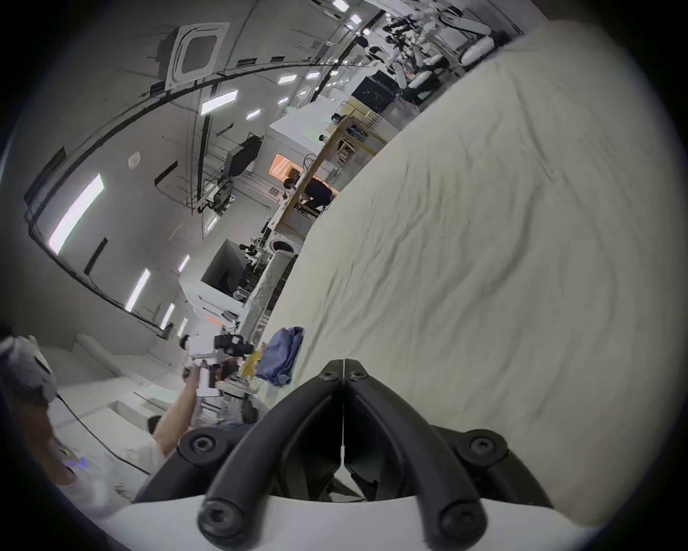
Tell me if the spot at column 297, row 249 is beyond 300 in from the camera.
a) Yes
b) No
b

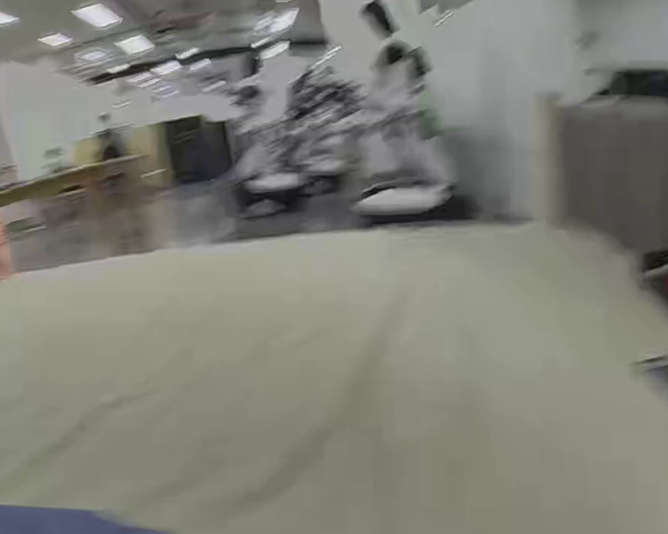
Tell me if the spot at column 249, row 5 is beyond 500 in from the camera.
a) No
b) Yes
a

